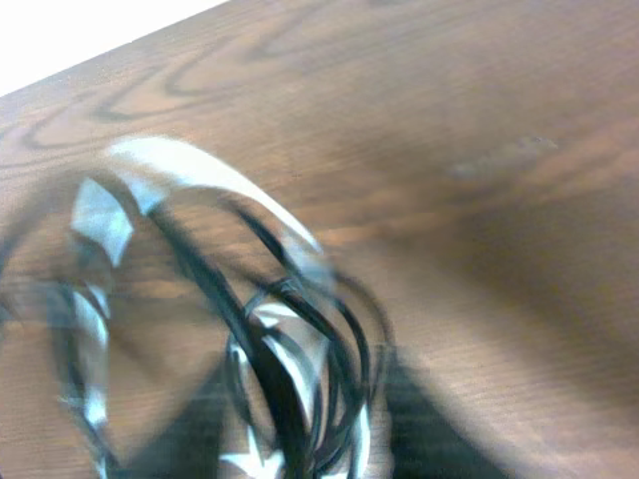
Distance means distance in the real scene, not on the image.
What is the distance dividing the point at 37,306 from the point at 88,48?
32.8cm

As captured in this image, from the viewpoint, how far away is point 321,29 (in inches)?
17.75

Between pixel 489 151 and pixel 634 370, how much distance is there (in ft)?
0.593

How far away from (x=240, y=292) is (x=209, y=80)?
24.9cm

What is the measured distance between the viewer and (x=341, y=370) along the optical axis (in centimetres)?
31.2

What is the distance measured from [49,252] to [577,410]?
19.10 inches

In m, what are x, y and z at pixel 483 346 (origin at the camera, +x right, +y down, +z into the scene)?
(0.113, 0.074, 0.302)

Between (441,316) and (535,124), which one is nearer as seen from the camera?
(441,316)

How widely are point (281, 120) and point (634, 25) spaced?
0.995 feet

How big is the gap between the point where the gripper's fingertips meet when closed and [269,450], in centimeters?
24.1

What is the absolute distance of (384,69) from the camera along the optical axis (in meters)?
0.410

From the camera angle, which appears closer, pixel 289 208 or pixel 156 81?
pixel 289 208

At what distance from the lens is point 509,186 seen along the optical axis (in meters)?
0.338

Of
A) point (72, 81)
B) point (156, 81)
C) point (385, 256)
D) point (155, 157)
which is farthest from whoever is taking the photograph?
point (72, 81)

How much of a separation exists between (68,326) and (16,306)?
0.252 ft

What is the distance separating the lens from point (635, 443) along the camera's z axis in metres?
0.262

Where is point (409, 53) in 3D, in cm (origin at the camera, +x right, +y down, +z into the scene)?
(8.4, -17.5, 40.9)

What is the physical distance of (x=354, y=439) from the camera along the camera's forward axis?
11.55 inches

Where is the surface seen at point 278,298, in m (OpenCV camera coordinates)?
(-0.033, 0.048, 0.350)

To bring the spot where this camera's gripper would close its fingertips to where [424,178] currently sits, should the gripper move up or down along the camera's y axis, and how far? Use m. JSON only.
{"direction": "up", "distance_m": 0.084}

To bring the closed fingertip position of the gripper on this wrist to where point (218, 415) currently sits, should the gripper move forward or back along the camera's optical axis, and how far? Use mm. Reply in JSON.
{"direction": "back", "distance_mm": 26}

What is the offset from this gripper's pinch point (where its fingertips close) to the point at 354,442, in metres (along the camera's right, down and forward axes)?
(0.029, 0.103, 0.198)

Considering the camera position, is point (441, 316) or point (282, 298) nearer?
point (441, 316)

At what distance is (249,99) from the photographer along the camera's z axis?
44.3cm

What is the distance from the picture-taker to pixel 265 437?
309 millimetres

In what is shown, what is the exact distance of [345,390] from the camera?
1.001 feet

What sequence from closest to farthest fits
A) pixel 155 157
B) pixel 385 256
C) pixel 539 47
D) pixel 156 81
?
pixel 385 256 → pixel 539 47 → pixel 155 157 → pixel 156 81
